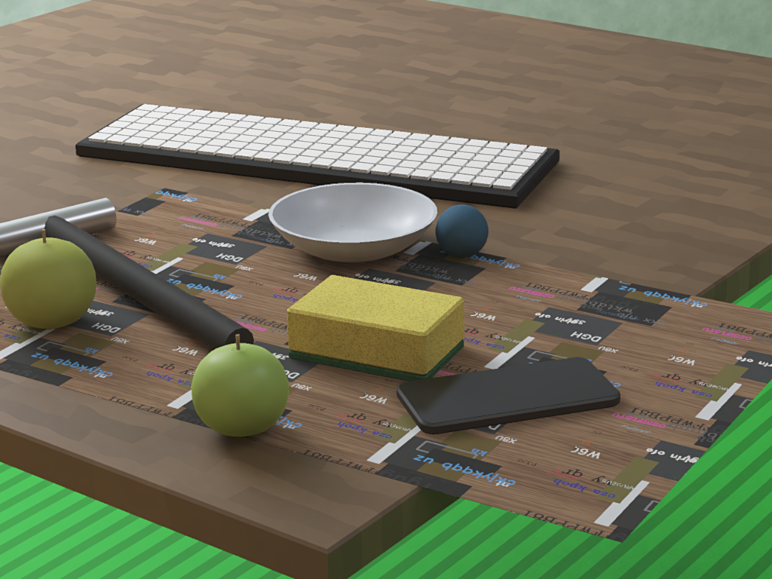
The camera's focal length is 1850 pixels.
(1) How far into the scene is the hammer at [124, 270], counting from the camera, in m? Just the number.
Solution: 1.42
(2) I need to know if the sponge at [376, 328] is closer than 0.6 m to the camera. True or false?
Solution: False.
(3) The sponge at [376, 328] is how far from the ball at [461, 231], in m? Just the number.
Solution: 0.21
